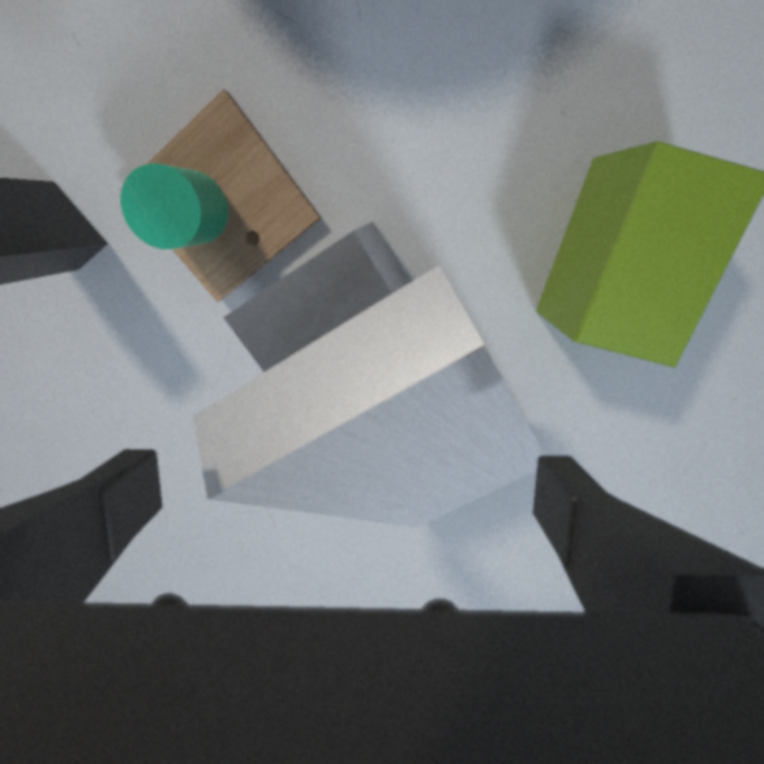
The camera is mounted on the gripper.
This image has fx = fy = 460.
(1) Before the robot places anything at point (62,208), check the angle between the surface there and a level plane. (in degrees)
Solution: 90°.
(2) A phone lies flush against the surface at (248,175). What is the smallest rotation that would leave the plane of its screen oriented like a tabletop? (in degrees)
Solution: 0°.
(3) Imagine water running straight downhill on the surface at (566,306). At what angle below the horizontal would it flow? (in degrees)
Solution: 90°.
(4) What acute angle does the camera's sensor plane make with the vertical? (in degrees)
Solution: 69°.
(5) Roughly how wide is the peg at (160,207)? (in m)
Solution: 0.035 m.
